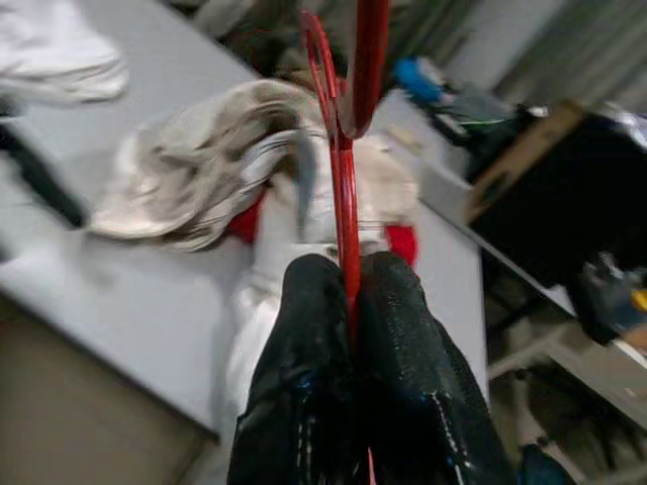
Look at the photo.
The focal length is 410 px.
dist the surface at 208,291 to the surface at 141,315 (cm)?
7.4

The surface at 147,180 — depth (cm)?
42.9

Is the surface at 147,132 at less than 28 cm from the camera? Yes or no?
No.

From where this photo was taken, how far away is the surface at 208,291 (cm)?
43.0

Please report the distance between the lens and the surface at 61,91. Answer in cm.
50.8

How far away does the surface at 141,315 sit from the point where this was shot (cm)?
37.6

